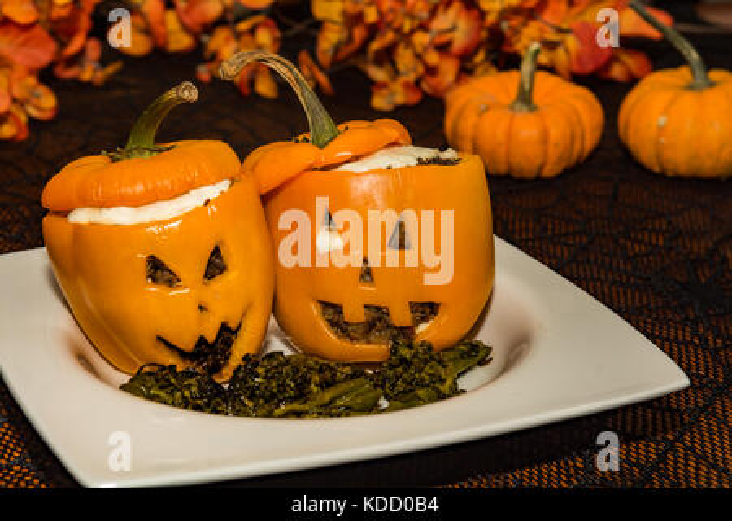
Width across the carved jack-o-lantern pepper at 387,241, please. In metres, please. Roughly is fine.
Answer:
roughly 0.09 m
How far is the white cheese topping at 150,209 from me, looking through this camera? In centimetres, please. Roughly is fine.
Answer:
Close to 46 cm.
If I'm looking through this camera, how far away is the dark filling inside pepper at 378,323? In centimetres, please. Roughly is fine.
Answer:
49 cm, roughly.
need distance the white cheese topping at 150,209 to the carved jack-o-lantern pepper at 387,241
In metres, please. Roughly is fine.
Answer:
They're about 0.08 m apart.
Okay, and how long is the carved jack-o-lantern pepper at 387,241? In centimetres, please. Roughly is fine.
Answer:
12 cm end to end.
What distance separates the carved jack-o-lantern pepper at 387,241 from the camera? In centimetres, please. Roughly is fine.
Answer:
I'd say 48 cm.
